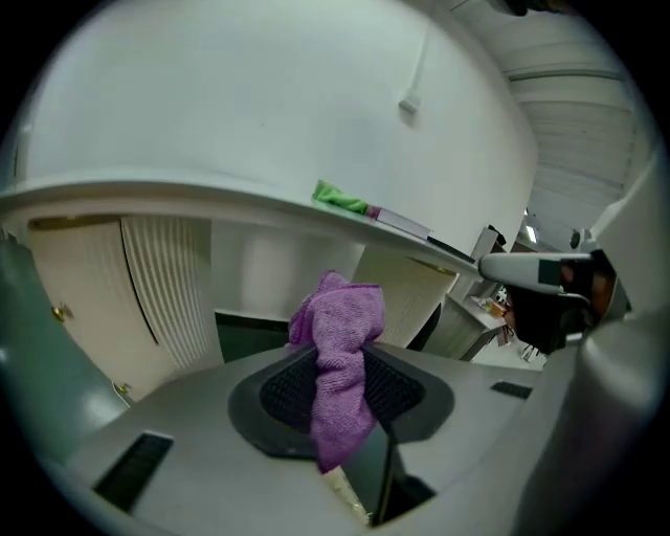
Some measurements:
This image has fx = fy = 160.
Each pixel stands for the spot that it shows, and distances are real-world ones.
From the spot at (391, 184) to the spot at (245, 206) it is 69.3 cm.
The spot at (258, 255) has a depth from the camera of 63.6 cm.
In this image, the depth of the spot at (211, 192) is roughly 7.5 cm.
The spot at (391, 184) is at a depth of 62.9 cm.
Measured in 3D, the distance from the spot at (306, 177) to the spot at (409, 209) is 50.3 cm.
